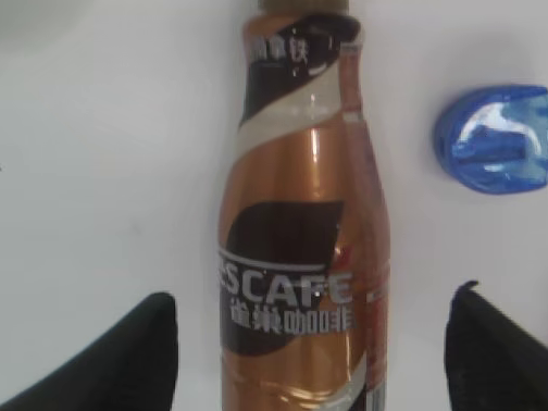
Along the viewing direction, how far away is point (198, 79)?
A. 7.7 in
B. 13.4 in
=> A. 7.7 in
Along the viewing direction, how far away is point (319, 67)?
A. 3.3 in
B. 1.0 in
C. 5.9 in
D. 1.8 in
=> C. 5.9 in
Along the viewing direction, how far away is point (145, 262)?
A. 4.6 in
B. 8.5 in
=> B. 8.5 in
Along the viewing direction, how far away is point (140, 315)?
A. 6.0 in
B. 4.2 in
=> B. 4.2 in
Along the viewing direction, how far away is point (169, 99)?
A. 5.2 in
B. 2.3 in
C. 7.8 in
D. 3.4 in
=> C. 7.8 in
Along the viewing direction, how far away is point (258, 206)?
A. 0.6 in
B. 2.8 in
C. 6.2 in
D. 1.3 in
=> C. 6.2 in
